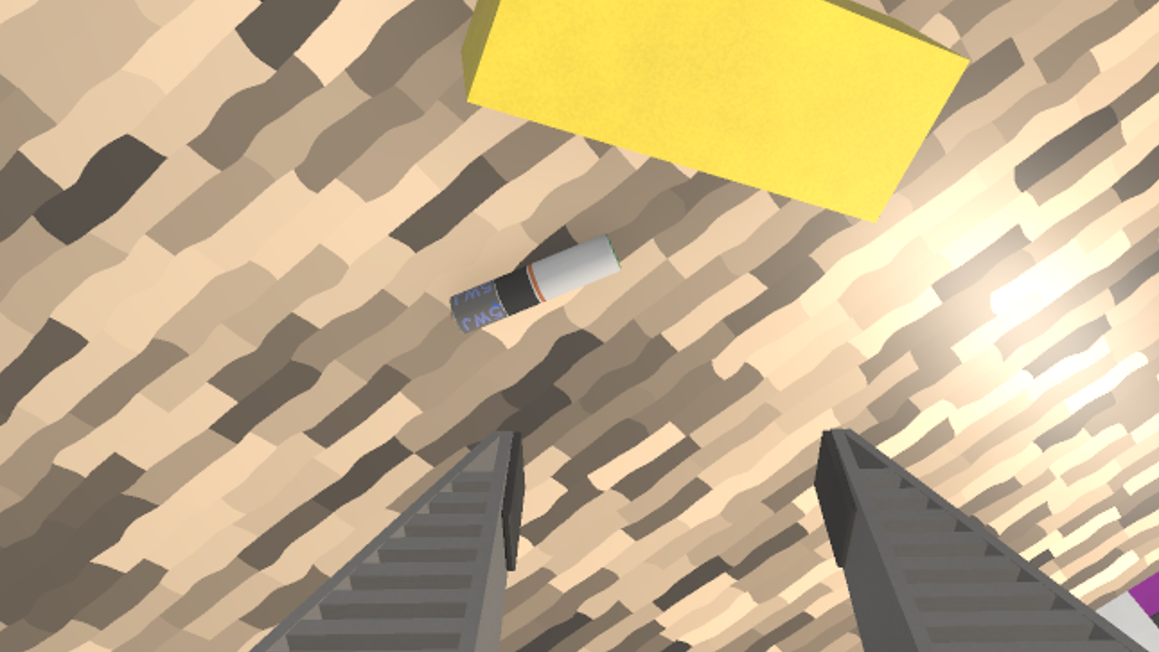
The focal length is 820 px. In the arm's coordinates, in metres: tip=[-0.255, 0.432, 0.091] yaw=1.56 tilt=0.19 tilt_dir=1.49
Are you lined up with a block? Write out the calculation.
Block: pixel (698, 54)
Where the gripper would land: (584, 208)
Error right in the picture ≈ 0.018 m
Error up in the picture ≈ 0.050 m
Picture right, in the arm's axes = (cos(yaw), sin(yaw)) = (cos(1.56), sin(1.56)) = (0.011, 1.000)
Picture up, in the arm's axes = (-sin(yaw), cos(yaw)) = (-1.000, 0.011)
Move = error right · picture right + error up · picture up = 0.018 · (0.011, 1.000) + 0.050 · (-1.000, 0.011) = (-0.050, 0.019) m
New position = tip + move = (-0.255, 0.432) + (-0.050, 0.019) = (-0.305, 0.451) m
Length of the move = √((-0.050)² + 0.019²) = 0.053 m
Lined up (within 0.02 m)? 0.053 ≥ 0.02, so no
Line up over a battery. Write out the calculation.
Battery: pixel (534, 284)
Where the gripper would land: (584, 208)
Error right in the picture ≈ -0.015 m
Error up in the picture ≈ -0.015 m
Picture right, in the arm's axes = (cos(yaw), sin(yaw)) = (cos(1.56), sin(1.56)) = (0.011, 1.000)
Picture up, in the arm's axes = (-sin(yaw), cos(yaw)) = (-1.000, 0.011)
Move = error right · picture right + error up · picture up = -0.015 · (0.011, 1.000) + (-0.015) · (-1.000, 0.011) = (0.015, -0.015) m
New position = tip + move = (-0.255, 0.432) + (0.015, -0.015) = (-0.240, 0.417) m
Length of the move = √(0.015² + (-0.015)²) = 0.021 m
Lined up before moving (within 0.02 m)? 0.021 ≥ 0.02, so no
